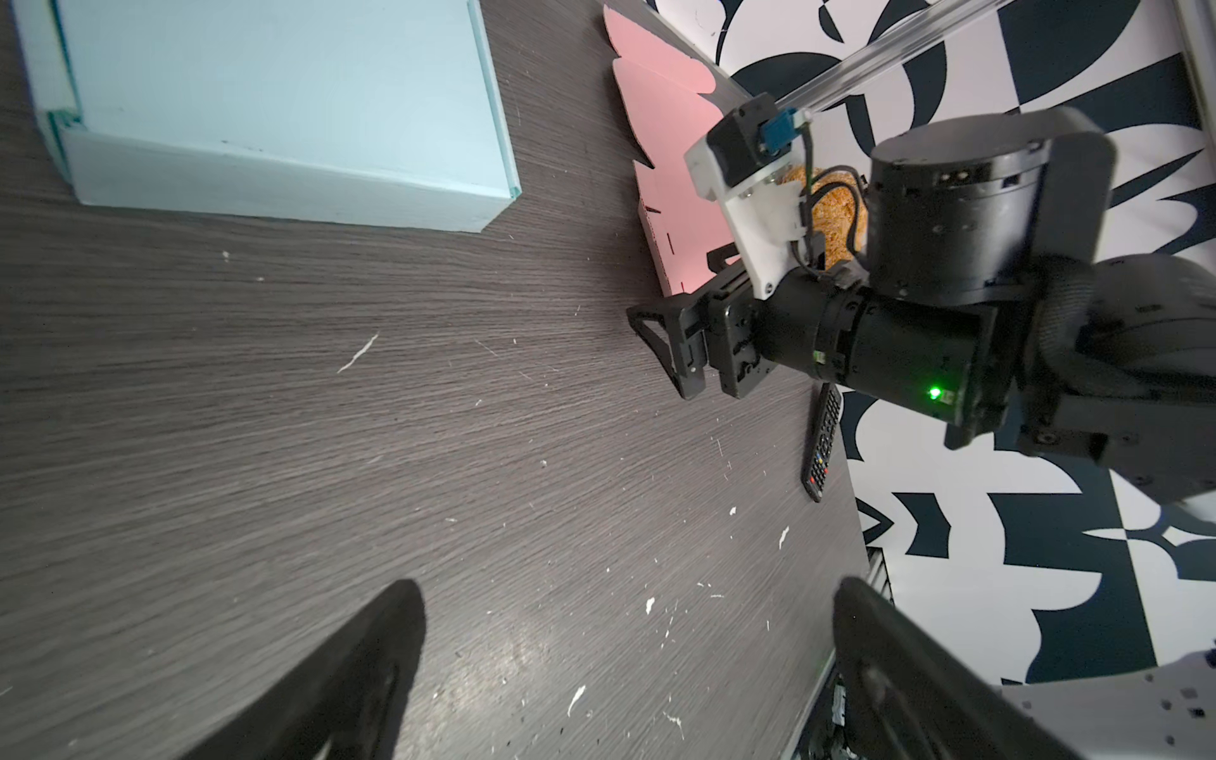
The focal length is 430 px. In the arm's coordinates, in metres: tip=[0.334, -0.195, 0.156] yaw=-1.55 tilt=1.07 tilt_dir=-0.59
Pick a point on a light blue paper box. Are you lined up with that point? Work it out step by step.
Light blue paper box: pixel (293, 109)
Where the gripper would land if it went straight down: (383, 565)
Error right in the image ≈ -0.072 m
Error up in the image ≈ 0.150 m
Image right, in the arm's axes = (cos(yaw), sin(yaw)) = (cos(-1.55), sin(-1.55)) = (0.021, -1.000)
Image up, in the arm's axes = (-sin(yaw), cos(yaw)) = (1.000, 0.021)
Move = error right × image right + error up × image up = -0.072 × (0.021, -1.000) + 0.150 × (1.000, 0.021) = (0.148, 0.075) m
Goal = tip + move = (0.334, -0.195) + (0.148, 0.075) = (0.482, -0.120) m
Distance to move = √(0.148² + 0.075²) = 0.166 m
Lined up (within 0.02 m)? 0.166 ≥ 0.02, so no
